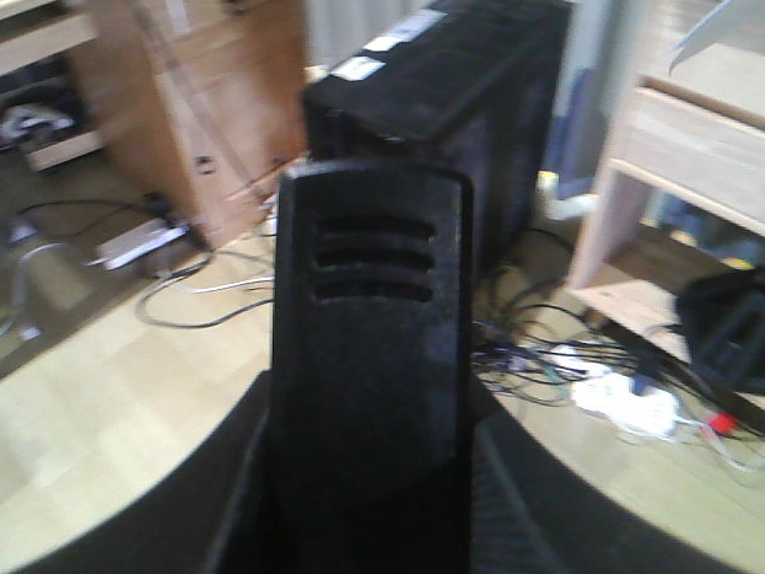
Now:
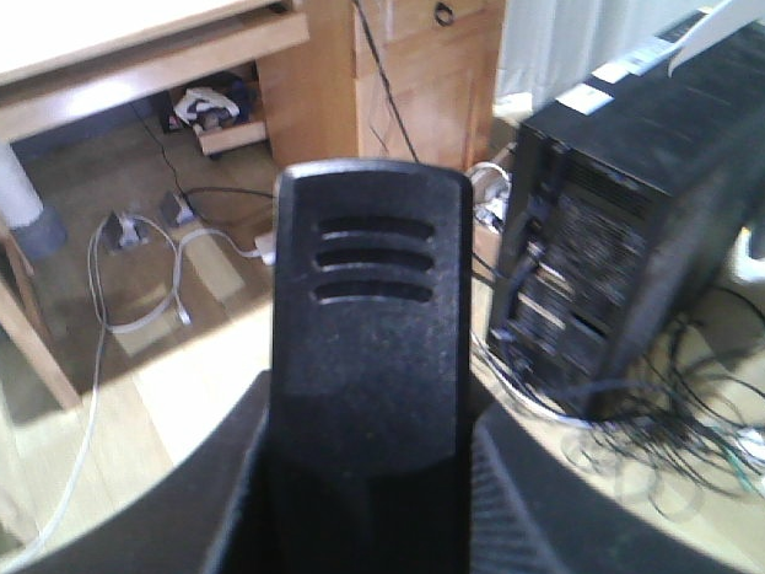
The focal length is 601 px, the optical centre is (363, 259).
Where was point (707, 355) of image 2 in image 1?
[525, 289]
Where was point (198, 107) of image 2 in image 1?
[25, 123]
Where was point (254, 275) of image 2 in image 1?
[101, 282]
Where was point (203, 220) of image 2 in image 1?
[44, 236]
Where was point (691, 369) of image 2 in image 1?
[512, 302]
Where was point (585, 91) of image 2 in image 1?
[358, 62]
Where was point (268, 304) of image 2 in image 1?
[120, 308]
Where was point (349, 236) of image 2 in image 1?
moved
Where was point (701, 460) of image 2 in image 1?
[524, 378]
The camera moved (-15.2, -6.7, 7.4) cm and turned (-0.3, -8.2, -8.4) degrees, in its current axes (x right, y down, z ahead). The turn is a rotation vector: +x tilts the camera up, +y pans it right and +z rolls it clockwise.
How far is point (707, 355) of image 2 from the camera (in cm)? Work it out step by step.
In image 1: (525, 289)
Lens distortion: small
With the camera's turn undone = (525, 289) rotated by (0.3, 8.2, 8.4) degrees = (615, 318)
Disparity in x = 615 - 707 = -92 px
Pixels from centre = 615 - 363 = 252 px
Depth = (focal length * move right - pixels from centre * move ahead) / disparity = (601 * (-15.2) - 252 * 7.4) / (-92) = (-9135.2 - 1864.8) / (-92) = -11000 / (-92) = 119.6 cm
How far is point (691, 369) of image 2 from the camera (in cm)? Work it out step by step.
In image 1: (512, 302)
Lens distortion: small
With the camera's turn undone = (512, 302) rotated by (0.3, 8.2, 8.4) degrees = (599, 330)
Disparity in x = 599 - 691 = -92 px
Pixels from centre = 599 - 363 = 236 px
Depth = (focal length * move right - pixels from centre * move ahead) / disparity = (601 * (-15.2) - 236 * 7.4) / (-92) = (-9135.2 - 1746.4) / (-92) = -10881.6 / (-92) = 118.3 cm
